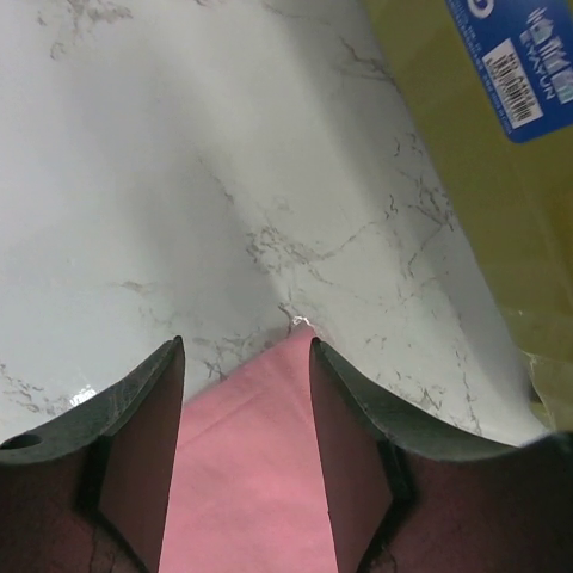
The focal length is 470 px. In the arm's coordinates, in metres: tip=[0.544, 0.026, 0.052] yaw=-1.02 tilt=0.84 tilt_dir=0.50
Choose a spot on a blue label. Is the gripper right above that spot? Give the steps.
Blue label: pixel (524, 47)
Going straight down, the gripper lands at: (241, 338)
Offset right in the image ~ 0.057 m
Offset up in the image ~ 0.072 m
Image right, in the arm's axes = (cos(yaw), sin(yaw)) = (cos(-1.02), sin(-1.02)) = (0.523, -0.852)
Image up, in the arm's axes = (-sin(yaw), cos(yaw)) = (0.852, 0.523)
Move = offset right * image right + offset up * image up = 0.057 * (0.523, -0.852) + 0.072 * (0.852, 0.523) = (0.091, -0.011) m
Target = tip + move = (0.544, 0.026) + (0.091, -0.011) = (0.635, 0.015) m
Length of the move = sqrt(0.091**2 + (-0.011)**2) = 0.092 m
Lined up (within 0.02 m)? 0.092 >= 0.02, so no
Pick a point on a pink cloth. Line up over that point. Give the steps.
Pink cloth: pixel (248, 504)
Going straight down, the gripper lands at: (241, 338)
Offset right in the image ~ 0.002 m
Offset up in the image ~ -0.067 m
Image right, in the arm's axes = (cos(yaw), sin(yaw)) = (cos(-1.02), sin(-1.02)) = (0.523, -0.852)
Image up, in the arm's axes = (-sin(yaw), cos(yaw)) = (0.852, 0.523)
Move = offset right * image right + offset up * image up = 0.002 * (0.523, -0.852) + (-0.067) * (0.852, 0.523) = (-0.056, -0.037) m
Target = tip + move = (0.544, 0.026) + (-0.056, -0.037) = (0.488, -0.011) m
Length of the move = sqrt((-0.056)**2 + (-0.037)**2) = 0.067 m
Lined up before moving (within 0.02 m)? 0.067 >= 0.02, so no
